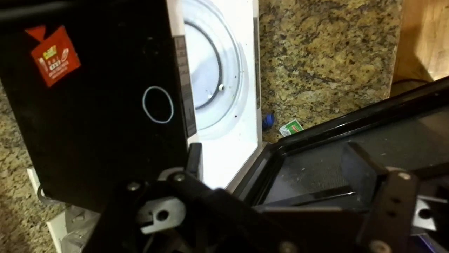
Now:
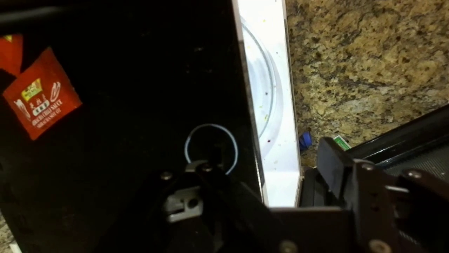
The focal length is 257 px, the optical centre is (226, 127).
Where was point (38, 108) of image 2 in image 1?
[53, 65]
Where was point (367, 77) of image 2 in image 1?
[321, 73]
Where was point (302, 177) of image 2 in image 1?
[261, 150]
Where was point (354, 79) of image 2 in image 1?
[311, 73]
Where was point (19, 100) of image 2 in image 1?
[41, 58]
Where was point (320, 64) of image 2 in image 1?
[285, 57]
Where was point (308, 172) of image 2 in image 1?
[267, 146]
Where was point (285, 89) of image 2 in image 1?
[251, 75]
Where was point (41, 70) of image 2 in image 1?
[57, 39]
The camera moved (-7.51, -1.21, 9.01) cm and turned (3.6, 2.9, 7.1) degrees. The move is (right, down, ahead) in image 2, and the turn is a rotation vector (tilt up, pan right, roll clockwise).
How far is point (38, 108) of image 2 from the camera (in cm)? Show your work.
Same point in image 1: (53, 65)
Lens distortion: small
With the camera's turn undone = (53, 65) rotated by (-3.6, -2.9, -7.1) degrees = (30, 103)
Disparity in x = 30 - 38 = -8 px, too small to triangulate
Estimated depth ≈ 20.6 cm
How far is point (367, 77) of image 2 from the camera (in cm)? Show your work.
Same point in image 1: (321, 73)
Lens distortion: small
With the camera's turn undone = (321, 73) rotated by (-3.6, -2.9, -7.1) degrees = (299, 80)
Disparity in x = 299 - 367 = -68 px
Pixels from centre = 299 - 226 = 73 px
Depth = (focal length × move right - pixels from centre × move ahead) / disparity = (257 × (-7.51) - 73 × 9.01) / (-68) = (-1930.07 - 657.73) / (-68) = -2587.8 / (-68) = 38.1 cm
